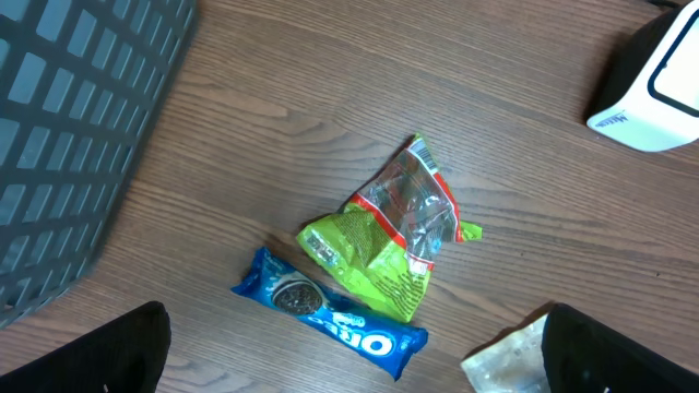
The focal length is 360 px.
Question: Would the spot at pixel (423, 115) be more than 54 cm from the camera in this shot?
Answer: No

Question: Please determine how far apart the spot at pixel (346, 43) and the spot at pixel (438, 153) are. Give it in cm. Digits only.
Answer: 15.4

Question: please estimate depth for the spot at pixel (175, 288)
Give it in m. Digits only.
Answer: 0.367

